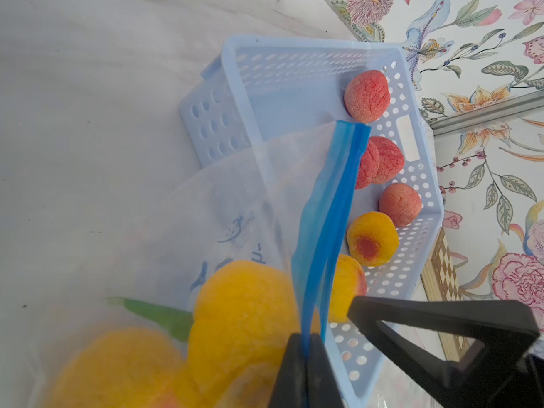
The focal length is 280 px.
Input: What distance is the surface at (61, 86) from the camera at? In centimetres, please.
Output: Estimated at 17.5 centimeters.
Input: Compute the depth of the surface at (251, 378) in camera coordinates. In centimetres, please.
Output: Somewhere near 9.0 centimeters.
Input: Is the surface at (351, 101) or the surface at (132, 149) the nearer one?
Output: The surface at (132, 149) is the nearer one.
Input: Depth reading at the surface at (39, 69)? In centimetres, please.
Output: Around 17.0 centimeters.
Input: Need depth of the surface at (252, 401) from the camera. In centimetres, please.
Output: It's about 8.9 centimeters away.
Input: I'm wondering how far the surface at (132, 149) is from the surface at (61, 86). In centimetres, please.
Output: My estimate is 4.7 centimeters.
